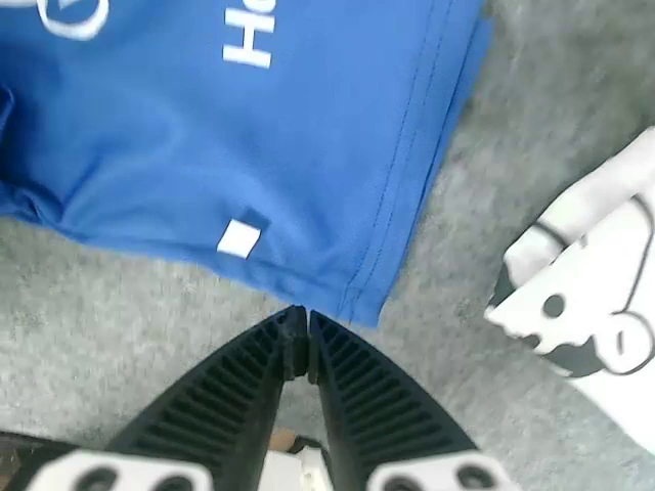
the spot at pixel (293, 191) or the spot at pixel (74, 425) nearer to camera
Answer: It's the spot at pixel (293, 191).
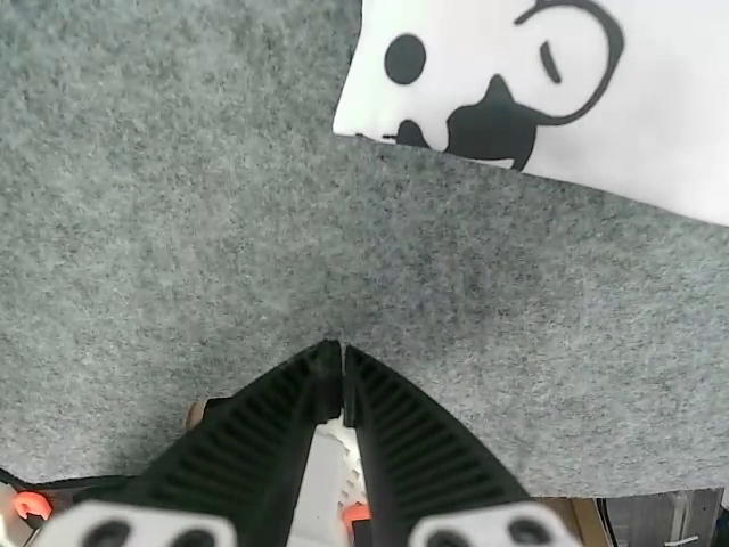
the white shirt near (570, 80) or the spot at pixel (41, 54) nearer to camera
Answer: It's the white shirt near (570, 80).
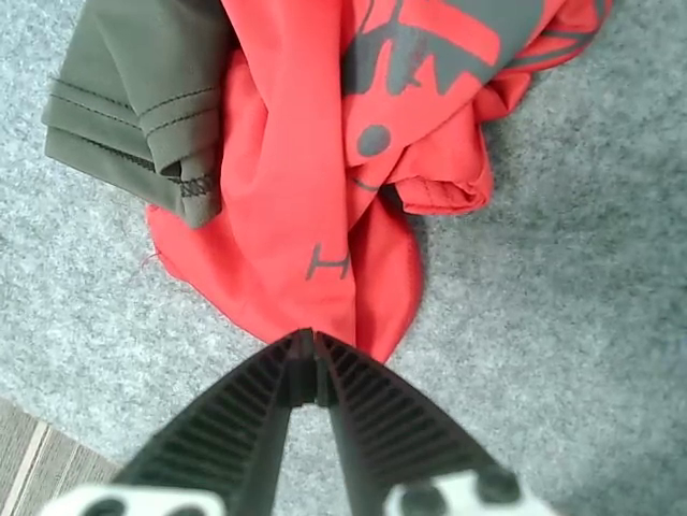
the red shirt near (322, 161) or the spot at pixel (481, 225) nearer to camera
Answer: It's the red shirt near (322, 161).
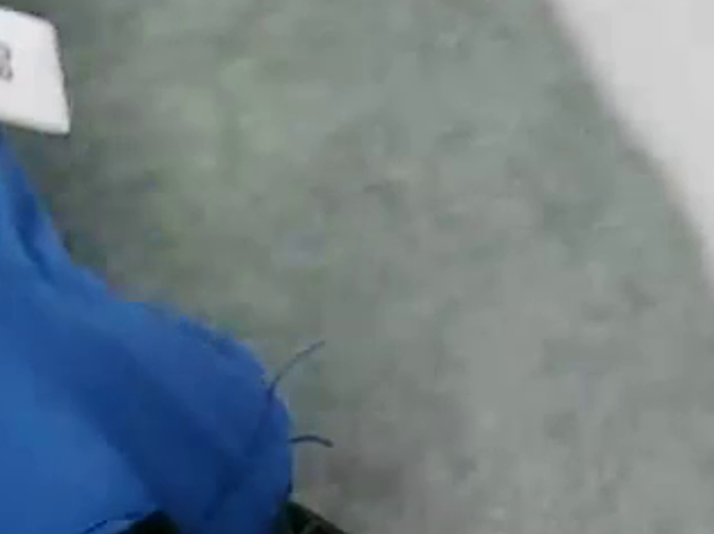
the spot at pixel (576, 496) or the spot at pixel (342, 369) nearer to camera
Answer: It's the spot at pixel (342, 369).
